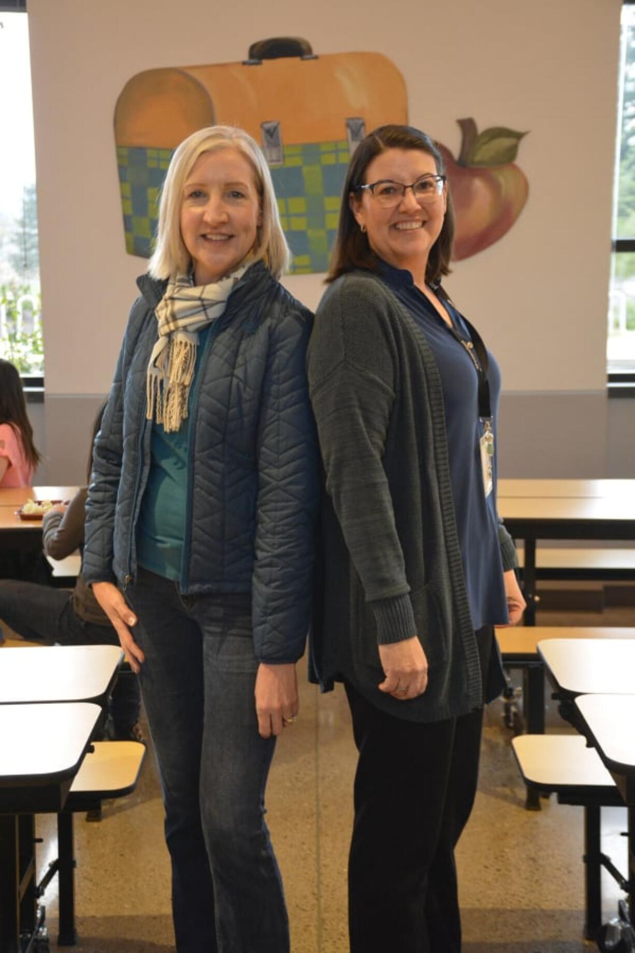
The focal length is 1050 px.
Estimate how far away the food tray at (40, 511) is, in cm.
341.0
